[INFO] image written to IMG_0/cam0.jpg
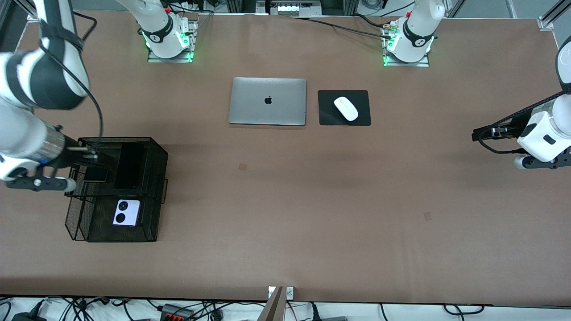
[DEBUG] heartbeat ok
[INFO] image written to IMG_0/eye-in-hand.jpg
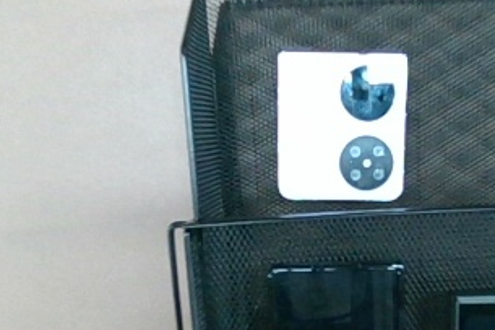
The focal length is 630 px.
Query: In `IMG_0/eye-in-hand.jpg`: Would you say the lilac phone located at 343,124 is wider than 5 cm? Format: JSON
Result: {"value": true}
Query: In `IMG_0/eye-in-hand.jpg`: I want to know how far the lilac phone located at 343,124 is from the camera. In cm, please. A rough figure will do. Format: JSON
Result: {"value_cm": 36}
